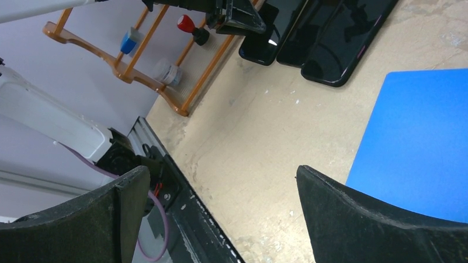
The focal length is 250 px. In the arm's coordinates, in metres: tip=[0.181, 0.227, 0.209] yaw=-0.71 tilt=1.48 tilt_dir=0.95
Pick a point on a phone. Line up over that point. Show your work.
Phone: at (359, 17)
Going straight down, the gripper lands at: (354, 226)
Error right in the image ≈ 0.083 m
Error up in the image ≈ 0.262 m
Image right, in the arm's axes = (cos(yaw), sin(yaw)) = (cos(-0.71), sin(-0.71)) = (0.758, -0.652)
Image up, in the arm's axes = (-sin(yaw), cos(yaw)) = (0.652, 0.758)
Move = error right × image right + error up × image up = 0.083 × (0.758, -0.652) + 0.262 × (0.652, 0.758) = (0.234, 0.144) m
New position = tip + move = (0.181, 0.227) + (0.234, 0.144) = (0.415, 0.371) m
Length of the move = √(0.234² + 0.144²) = 0.275 m
Already lined up (within 0.02 m)? 0.275 ≥ 0.02, so no
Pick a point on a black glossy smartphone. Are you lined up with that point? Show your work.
Black glossy smartphone: at (294, 58)
Going straight down, the gripper lands at: (354, 226)
Error right in the image ≈ -0.021 m
Error up in the image ≈ 0.265 m
Image right, in the arm's axes = (cos(yaw), sin(yaw)) = (cos(-0.71), sin(-0.71)) = (0.758, -0.652)
Image up, in the arm's axes = (-sin(yaw), cos(yaw)) = (0.652, 0.758)
Move = error right × image right + error up × image up = -0.021 × (0.758, -0.652) + 0.265 × (0.652, 0.758) = (0.157, 0.215) m
New position = tip + move = (0.181, 0.227) + (0.157, 0.215) = (0.338, 0.442) m
Length of the move = √(0.157² + 0.215²) = 0.266 m
Lined up (within 0.02 m)? 0.266 ≥ 0.02, so no
